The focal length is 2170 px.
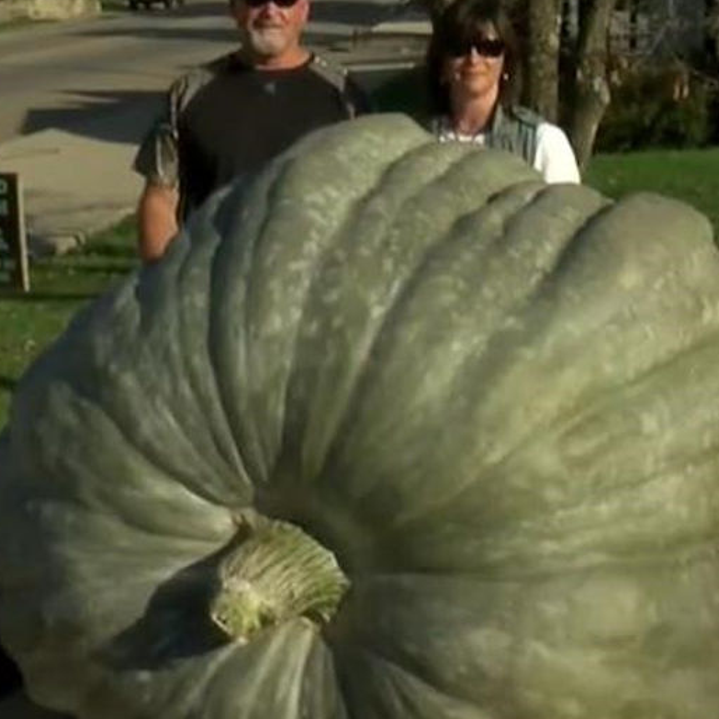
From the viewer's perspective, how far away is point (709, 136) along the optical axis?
20.4 metres

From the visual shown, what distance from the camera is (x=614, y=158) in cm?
1827

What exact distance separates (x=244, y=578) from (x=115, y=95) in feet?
98.7

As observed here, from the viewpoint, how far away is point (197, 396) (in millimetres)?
3187

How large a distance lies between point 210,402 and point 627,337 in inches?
24.4

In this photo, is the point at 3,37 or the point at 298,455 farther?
the point at 3,37

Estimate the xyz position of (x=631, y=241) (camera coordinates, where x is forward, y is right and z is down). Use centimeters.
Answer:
(329, 41, -18)

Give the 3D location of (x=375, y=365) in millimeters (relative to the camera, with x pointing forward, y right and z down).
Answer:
(3121, 23, 9)

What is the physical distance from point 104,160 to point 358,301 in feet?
61.8

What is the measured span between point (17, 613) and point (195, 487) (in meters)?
0.42

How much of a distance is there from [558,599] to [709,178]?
44.0 feet

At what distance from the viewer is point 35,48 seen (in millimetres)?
47752

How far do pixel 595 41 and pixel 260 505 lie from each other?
7.23 m

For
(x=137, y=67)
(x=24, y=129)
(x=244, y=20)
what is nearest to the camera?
(x=244, y=20)

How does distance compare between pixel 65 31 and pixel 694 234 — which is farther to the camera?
pixel 65 31

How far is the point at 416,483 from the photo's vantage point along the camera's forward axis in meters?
3.07

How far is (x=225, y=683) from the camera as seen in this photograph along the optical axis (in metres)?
3.14

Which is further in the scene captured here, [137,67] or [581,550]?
[137,67]

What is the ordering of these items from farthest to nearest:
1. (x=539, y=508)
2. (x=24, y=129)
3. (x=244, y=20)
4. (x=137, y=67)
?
(x=137, y=67), (x=24, y=129), (x=244, y=20), (x=539, y=508)

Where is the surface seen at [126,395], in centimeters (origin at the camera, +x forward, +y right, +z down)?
(323, -35, 5)

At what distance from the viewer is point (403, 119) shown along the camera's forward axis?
361cm

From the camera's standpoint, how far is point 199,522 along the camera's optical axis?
3182mm

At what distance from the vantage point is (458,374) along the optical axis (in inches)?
122
